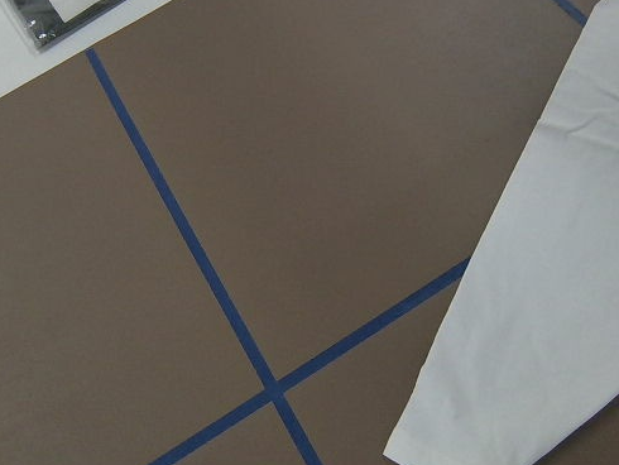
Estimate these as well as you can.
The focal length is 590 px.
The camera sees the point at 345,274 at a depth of 18.7 inches.
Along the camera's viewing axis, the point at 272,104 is 21.5 inches out.
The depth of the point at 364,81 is 21.2 inches.
